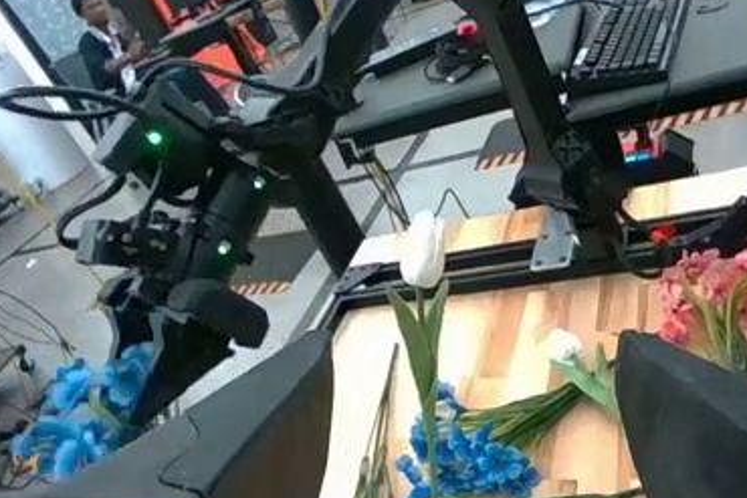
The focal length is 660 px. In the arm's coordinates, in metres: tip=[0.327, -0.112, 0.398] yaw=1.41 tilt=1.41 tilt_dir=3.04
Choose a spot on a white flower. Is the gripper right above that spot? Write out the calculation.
White flower: pixel (422, 238)
Going straight down, the gripper lands: below the image
Gap right in the image: about -0.050 m
Gap up in the image: about 0.265 m
Image right, in the arm's axes = (cos(yaw), sin(yaw)) = (cos(1.41), sin(1.41)) = (0.160, 0.987)
Image up, in the arm's axes = (-sin(yaw), cos(yaw)) = (-0.987, 0.160)
Move = gap right * image right + gap up * image up = -0.050 * (0.160, 0.987) + 0.265 * (-0.987, 0.160) = (-0.270, -0.007) m
Goal = tip + move = (0.327, -0.112) + (-0.270, -0.007) = (0.057, -0.119) m
Length of the move = sqrt((-0.270)^2 + (-0.007)^2) = 0.270 m
Lined up (within 0.02 m)? 0.270 >= 0.02, so no
